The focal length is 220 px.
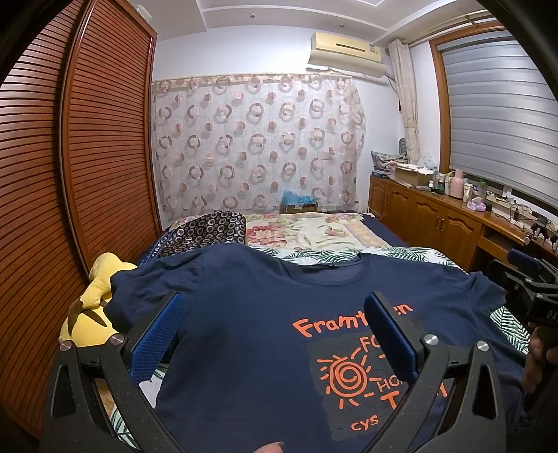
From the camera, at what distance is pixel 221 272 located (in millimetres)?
315

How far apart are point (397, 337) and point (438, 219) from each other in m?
1.715

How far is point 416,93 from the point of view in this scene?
1.581m

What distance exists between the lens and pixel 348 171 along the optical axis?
7.080 feet

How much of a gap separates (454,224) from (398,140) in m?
1.461

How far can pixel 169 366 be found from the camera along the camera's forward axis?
0.175 m

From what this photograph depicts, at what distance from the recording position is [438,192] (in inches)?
58.17

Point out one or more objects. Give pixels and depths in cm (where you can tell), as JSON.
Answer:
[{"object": "dark patterned pillow", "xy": [206, 230], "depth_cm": 42.6}, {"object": "slatted wardrobe", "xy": [70, 174]}, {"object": "yellow plush toy", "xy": [94, 303], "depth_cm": 37.6}, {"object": "navy T-shirt", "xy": [251, 314], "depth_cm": 27.5}]

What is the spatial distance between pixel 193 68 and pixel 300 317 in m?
2.430

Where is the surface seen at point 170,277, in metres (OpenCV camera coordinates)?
(-0.154, 0.064, 0.296)

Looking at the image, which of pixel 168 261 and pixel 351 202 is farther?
pixel 351 202

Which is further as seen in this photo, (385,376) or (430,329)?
(430,329)

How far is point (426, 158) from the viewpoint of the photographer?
1.714 m

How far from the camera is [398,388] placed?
171mm

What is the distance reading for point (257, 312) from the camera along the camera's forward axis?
0.930ft

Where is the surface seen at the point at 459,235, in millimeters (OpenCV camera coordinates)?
(1283, 1, 1082)

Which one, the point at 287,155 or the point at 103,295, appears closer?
the point at 103,295

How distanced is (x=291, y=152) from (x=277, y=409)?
2.151 metres
